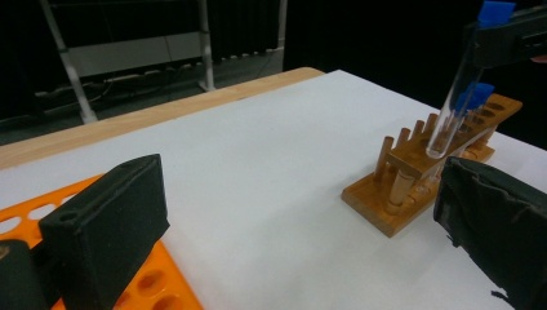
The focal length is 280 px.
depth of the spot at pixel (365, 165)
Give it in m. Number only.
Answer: 0.370
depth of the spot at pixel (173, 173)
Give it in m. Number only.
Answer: 0.338
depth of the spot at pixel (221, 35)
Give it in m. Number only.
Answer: 2.300
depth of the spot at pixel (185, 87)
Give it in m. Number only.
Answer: 2.007
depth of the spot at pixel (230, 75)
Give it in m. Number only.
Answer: 2.229
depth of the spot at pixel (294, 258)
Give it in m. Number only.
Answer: 0.254
